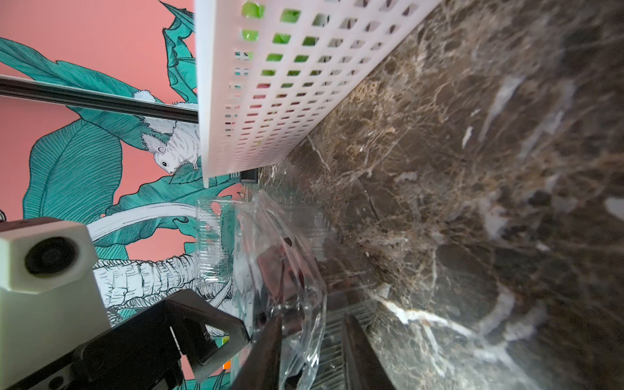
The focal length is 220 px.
Input: Please report the distance between the lens and the spot at (56,200). (in cm)
Output: Approximately 57.9 cm
Input: what is distance of the spot at (513,35) to the camera
(in cm)
Output: Approximately 8.2 cm
Input: Which one's further back, the spot at (497,252) or the spot at (220,103)?
Output: The spot at (220,103)
